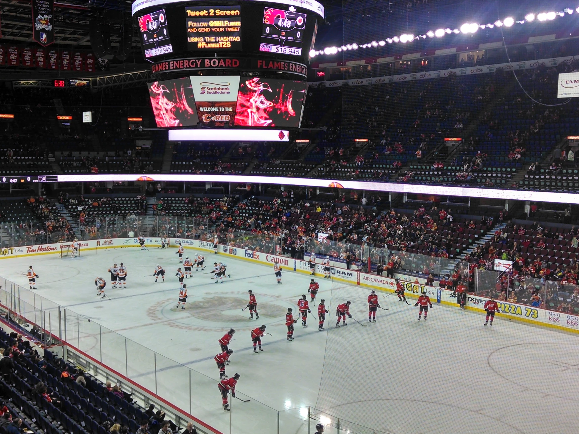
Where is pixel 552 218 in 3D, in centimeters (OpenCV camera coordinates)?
(1255, 6, 2795)

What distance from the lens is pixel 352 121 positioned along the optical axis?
40586 millimetres

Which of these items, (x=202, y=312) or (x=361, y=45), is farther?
(x=361, y=45)

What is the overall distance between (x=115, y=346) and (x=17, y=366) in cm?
248

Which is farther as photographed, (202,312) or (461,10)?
(461,10)

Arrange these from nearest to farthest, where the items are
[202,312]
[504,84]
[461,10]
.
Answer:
1. [202,312]
2. [461,10]
3. [504,84]

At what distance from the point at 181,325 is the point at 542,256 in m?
15.2

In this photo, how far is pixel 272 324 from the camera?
21087 mm

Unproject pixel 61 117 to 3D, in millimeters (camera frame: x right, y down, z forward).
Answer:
(-18698, -8155, 46775)

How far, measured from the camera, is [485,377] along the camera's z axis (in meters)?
16.0

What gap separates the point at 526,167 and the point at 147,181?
30000 millimetres

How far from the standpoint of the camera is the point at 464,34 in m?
36.9

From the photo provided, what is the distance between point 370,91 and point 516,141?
1248cm

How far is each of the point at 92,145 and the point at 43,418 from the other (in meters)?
39.0

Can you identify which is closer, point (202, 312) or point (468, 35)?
point (202, 312)

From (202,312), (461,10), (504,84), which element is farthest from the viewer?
(504,84)

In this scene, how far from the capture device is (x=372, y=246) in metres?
28.4

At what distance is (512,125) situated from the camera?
32658 mm

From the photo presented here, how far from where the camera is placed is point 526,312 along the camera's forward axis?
2170 cm

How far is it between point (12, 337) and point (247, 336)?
24.0 ft

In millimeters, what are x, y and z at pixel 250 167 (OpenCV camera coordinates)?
(-2884, -3621, 42492)

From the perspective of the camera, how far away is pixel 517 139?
103 feet

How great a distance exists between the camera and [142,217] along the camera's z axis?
38734mm
